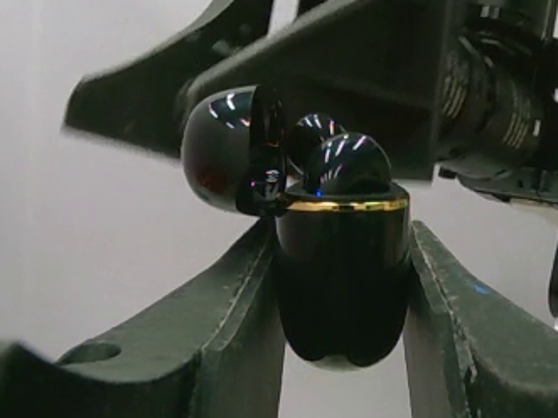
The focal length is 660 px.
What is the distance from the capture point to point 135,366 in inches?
2.81

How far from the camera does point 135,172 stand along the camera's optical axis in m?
0.788

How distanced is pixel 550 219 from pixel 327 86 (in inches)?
11.86

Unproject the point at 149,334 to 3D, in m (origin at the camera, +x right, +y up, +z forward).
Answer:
(-0.016, -0.015, 0.085)

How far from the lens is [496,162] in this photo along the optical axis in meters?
0.299

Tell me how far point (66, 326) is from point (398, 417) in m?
0.407

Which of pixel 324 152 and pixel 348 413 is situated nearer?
pixel 324 152

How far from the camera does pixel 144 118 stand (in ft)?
0.762

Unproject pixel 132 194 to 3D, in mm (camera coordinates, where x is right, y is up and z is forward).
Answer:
(-168, 18, 792)

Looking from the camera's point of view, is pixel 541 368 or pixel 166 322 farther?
pixel 166 322

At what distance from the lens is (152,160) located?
78.5 centimetres

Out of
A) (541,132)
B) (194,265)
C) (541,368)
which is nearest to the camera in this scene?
(541,368)

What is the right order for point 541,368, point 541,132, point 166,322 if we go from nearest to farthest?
point 541,368
point 166,322
point 541,132

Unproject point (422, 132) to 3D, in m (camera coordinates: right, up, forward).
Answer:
(0.045, 0.024, 0.204)

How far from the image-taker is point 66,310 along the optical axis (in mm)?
827

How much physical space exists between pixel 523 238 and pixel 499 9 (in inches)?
19.13

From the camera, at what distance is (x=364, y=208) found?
104mm

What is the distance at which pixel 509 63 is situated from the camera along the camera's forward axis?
0.294m

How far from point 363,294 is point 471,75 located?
17.7 centimetres

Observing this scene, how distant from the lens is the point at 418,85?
0.676 ft

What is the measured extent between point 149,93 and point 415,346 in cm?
15.5

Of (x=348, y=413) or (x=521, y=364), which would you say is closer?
(x=521, y=364)

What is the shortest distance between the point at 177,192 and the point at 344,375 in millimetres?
287
